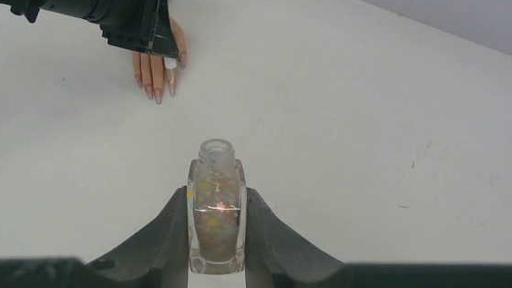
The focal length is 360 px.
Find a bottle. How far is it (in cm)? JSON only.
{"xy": [217, 189], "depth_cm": 12.0}
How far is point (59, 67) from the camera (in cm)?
57.0
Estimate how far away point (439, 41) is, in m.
0.595
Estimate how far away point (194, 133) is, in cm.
50.4
